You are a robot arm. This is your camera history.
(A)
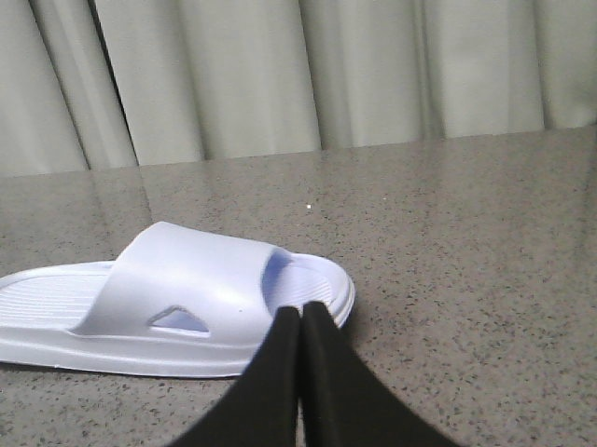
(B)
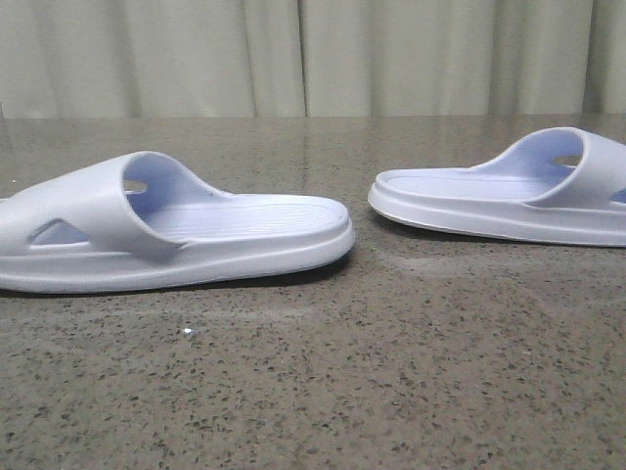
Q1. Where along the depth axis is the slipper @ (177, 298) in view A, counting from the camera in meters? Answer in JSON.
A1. {"value_m": 0.232}

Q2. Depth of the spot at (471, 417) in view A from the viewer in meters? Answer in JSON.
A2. {"value_m": 0.196}

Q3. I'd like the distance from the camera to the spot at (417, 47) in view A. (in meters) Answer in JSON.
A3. {"value_m": 0.597}

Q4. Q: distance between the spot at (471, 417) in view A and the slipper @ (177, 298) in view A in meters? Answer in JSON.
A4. {"value_m": 0.147}

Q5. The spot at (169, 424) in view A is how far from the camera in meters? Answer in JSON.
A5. {"value_m": 0.211}

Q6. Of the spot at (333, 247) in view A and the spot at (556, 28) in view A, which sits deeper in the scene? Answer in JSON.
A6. {"value": "spot at (556, 28) in view A"}

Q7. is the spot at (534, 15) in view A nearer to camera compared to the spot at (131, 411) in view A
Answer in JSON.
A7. {"value": false}

